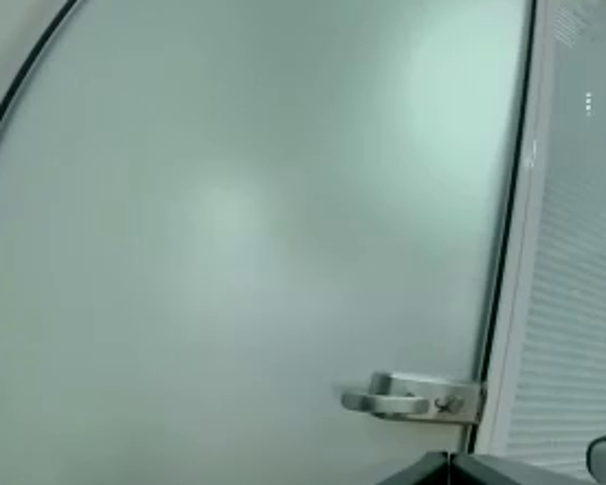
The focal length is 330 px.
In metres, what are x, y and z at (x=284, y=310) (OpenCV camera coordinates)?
(-0.026, 0.086, 0.439)

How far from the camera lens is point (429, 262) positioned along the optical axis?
0.46 metres

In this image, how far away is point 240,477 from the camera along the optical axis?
1.283 feet

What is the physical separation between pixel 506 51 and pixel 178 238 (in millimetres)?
661

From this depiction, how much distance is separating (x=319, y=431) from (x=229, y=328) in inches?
6.95

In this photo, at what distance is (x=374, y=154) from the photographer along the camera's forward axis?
49.0 centimetres

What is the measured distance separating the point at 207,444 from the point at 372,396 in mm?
224

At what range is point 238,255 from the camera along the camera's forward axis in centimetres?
45.4

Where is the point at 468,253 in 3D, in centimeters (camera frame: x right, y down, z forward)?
(24.5, 1.1, 46.0)

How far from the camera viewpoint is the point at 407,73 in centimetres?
52.5

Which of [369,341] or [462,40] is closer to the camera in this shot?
[369,341]

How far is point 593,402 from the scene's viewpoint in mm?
392

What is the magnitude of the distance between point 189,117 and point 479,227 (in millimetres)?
456

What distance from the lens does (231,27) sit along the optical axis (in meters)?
0.53

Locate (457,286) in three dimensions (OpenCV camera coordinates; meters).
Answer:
(0.223, 0.062, 0.449)

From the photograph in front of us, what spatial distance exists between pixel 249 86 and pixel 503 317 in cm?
51.1

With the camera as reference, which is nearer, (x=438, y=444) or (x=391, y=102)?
(x=438, y=444)

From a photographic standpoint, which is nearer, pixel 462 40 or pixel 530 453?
pixel 530 453

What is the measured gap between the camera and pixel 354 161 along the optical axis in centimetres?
48.7

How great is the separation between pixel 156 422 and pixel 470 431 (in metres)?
0.43

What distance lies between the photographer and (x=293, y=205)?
47.0 cm
